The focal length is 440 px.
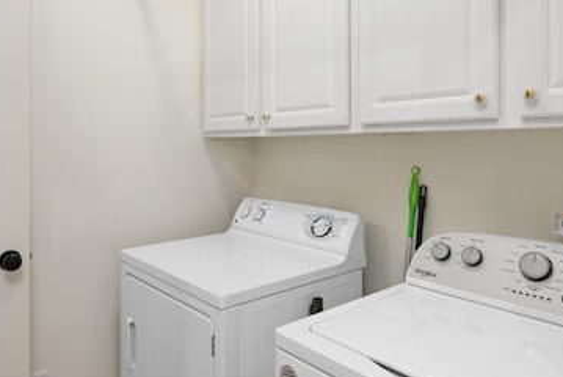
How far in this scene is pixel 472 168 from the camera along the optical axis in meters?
1.54

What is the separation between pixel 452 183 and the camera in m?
1.59

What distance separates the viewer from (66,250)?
5.86 feet

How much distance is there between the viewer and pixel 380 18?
1.33m

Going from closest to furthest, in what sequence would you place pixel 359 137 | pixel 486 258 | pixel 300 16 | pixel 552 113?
1. pixel 552 113
2. pixel 486 258
3. pixel 300 16
4. pixel 359 137

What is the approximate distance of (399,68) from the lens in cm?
130

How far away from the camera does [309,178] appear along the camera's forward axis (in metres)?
2.10

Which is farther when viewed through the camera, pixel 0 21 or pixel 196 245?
pixel 196 245

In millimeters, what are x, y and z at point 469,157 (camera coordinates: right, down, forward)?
(639, -112, 1542)

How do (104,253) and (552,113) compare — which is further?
(104,253)

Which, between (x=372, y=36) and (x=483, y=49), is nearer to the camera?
(x=483, y=49)

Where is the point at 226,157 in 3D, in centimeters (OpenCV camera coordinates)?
(-29, -17, 229)

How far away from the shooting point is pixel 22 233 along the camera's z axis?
1.59 meters

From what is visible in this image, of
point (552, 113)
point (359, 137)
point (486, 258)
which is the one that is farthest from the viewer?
point (359, 137)

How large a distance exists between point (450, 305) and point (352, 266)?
1.38 feet

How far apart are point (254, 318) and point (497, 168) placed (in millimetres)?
911

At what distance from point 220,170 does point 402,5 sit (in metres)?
1.28

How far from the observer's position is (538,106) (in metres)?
1.06

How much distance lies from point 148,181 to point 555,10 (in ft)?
5.36

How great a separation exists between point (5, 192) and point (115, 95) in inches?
23.2

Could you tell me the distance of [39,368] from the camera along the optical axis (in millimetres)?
1761

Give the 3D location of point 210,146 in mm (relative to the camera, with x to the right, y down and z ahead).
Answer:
(-361, -218, 2212)

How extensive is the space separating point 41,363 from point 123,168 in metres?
0.82
